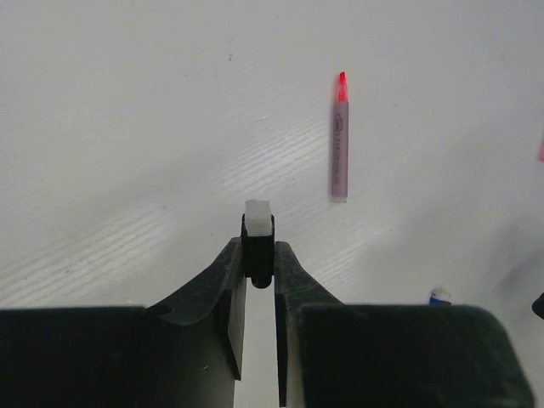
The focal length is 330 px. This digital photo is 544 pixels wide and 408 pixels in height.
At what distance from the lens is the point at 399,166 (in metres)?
0.283

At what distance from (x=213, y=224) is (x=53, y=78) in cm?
14.3

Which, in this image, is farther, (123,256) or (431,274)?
(431,274)

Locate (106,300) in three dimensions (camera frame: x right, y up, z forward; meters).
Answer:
(-0.114, -0.062, 0.224)

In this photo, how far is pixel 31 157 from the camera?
214mm

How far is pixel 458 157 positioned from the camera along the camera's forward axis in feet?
0.983

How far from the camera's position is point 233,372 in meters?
0.094

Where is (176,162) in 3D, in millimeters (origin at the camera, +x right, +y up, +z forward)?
(-70, 33, 237)

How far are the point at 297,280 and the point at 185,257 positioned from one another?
160 millimetres

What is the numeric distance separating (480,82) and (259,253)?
30.2 cm

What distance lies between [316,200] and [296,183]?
0.021 meters

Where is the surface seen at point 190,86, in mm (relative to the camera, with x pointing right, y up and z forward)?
(-61, 89, 240)

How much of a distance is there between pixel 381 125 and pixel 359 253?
10.9 cm

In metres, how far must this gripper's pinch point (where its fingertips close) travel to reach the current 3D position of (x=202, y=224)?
0.103

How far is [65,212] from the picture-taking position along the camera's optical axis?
0.218 m

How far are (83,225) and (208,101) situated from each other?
0.122 metres

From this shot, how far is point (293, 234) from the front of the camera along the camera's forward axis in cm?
25.9

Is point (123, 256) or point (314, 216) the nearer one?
point (123, 256)

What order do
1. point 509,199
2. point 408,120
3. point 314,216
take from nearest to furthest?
point 314,216 < point 408,120 < point 509,199

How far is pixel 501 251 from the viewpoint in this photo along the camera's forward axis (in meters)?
0.311

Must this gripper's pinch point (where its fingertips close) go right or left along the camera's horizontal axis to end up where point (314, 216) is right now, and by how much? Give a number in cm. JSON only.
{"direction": "right", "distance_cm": 3.8}

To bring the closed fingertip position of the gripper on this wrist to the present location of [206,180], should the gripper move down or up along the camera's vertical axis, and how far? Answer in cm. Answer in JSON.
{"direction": "up", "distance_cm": 3.7}

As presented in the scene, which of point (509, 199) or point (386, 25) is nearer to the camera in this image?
point (386, 25)

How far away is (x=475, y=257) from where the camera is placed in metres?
0.304

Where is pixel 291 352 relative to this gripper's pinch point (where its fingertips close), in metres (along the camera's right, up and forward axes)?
(0.008, -0.006, -0.099)

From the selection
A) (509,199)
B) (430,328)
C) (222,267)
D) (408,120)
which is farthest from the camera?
(509,199)

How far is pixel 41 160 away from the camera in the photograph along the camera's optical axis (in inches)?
8.46
